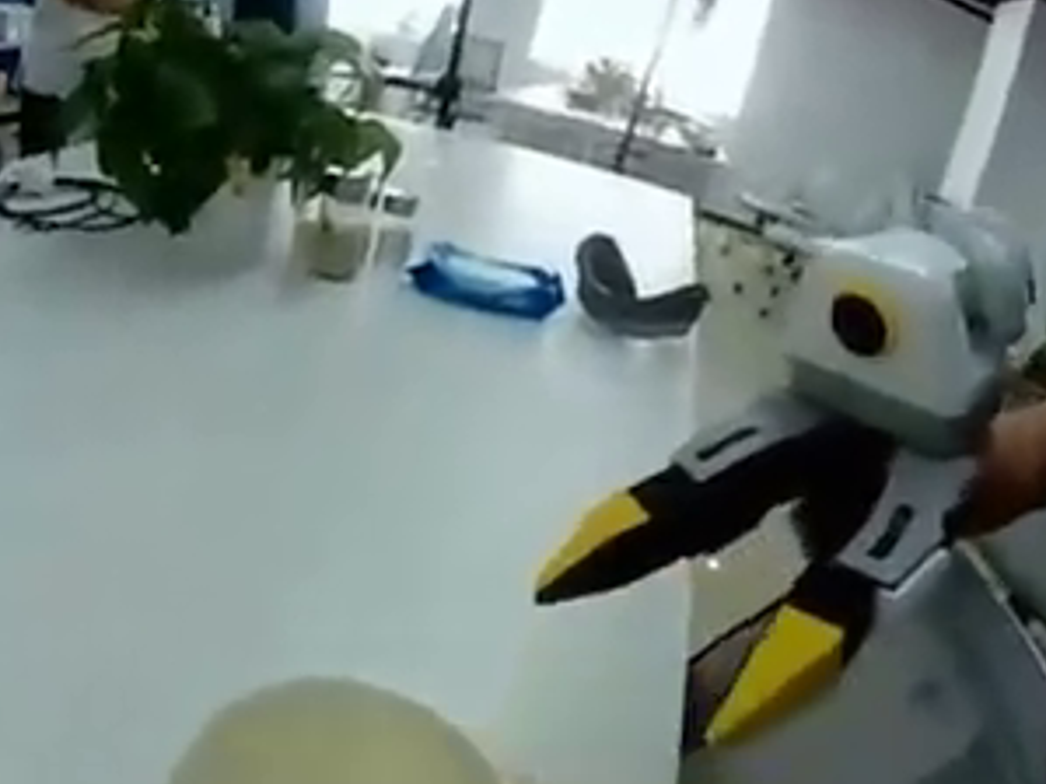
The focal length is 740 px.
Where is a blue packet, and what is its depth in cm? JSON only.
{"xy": [463, 278], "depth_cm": 83.2}
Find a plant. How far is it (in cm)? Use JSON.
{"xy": [197, 106], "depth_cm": 61.5}
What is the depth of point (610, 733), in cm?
38.5
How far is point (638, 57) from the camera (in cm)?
481.7
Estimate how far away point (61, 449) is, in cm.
46.1
